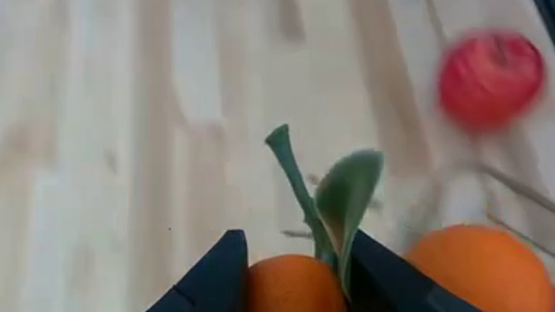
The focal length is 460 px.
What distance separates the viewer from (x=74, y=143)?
1.348 ft

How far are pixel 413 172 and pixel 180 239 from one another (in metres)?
0.20

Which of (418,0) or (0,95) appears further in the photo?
(418,0)

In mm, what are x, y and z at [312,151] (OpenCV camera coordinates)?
(30, -3, 408)

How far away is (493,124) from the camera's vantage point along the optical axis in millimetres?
382

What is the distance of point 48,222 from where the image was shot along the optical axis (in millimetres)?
377

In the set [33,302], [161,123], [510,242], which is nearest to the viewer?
[510,242]

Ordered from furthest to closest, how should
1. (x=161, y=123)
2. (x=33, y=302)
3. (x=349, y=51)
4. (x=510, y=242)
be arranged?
1. (x=349, y=51)
2. (x=161, y=123)
3. (x=33, y=302)
4. (x=510, y=242)

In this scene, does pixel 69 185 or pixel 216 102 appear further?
pixel 216 102

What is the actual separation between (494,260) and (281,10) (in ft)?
1.34

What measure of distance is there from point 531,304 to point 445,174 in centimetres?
30.2

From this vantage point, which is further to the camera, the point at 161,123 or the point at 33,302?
the point at 161,123

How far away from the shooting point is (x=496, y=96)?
36.4cm

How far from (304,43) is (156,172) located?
0.637 ft

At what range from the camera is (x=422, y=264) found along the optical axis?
0.12 metres

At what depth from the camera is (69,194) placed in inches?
15.32

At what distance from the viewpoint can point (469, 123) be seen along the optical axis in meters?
0.39

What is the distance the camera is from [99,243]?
1.213 ft

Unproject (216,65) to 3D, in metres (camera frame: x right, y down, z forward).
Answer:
(-0.060, -0.088, 0.449)

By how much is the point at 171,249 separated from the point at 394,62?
271 millimetres

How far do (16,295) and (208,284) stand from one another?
1.155 feet

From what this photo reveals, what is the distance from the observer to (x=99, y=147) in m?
0.41

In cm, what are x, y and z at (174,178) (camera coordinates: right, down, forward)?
(-9.1, 2.0, 39.6)
